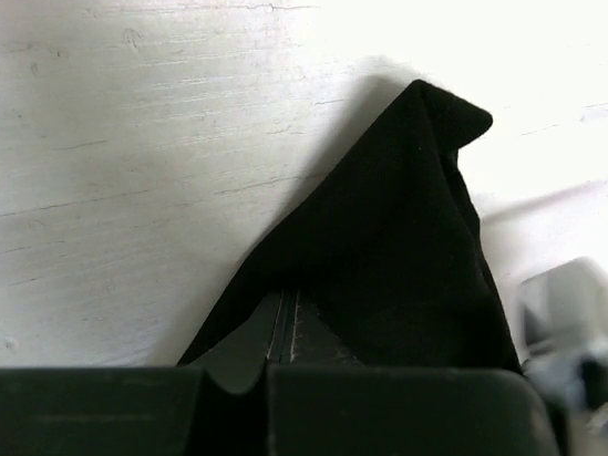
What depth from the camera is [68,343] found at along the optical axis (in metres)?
0.123

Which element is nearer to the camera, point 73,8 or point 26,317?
point 73,8

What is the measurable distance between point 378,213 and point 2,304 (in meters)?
0.108

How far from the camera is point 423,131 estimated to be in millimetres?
132

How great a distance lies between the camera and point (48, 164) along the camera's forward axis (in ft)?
0.310

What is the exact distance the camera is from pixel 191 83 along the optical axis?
99mm

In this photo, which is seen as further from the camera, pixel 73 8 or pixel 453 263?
pixel 453 263

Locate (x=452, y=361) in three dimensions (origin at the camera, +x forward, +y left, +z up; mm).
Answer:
(199, -69, -62)

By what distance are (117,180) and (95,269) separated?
1.05 inches

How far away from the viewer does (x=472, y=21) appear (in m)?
0.123

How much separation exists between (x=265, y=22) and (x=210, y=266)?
0.069 metres

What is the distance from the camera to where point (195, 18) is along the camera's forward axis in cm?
9.2

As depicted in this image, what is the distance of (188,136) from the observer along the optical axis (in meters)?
0.105

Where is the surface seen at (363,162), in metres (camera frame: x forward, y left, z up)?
(0.130, -0.018, 0.019)

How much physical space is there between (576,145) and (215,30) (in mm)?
160

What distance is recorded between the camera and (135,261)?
118 mm

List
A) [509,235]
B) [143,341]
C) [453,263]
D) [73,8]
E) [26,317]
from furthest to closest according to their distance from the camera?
1. [509,235]
2. [453,263]
3. [143,341]
4. [26,317]
5. [73,8]

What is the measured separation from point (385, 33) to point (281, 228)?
0.198 feet

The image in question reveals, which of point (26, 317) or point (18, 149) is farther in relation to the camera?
point (26, 317)

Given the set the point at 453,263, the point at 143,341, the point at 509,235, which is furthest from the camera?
the point at 509,235

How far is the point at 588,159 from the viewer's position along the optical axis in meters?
0.194

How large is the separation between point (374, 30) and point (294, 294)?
7.6 centimetres

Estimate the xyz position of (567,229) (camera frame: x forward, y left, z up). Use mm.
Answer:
(223, -137, -1)
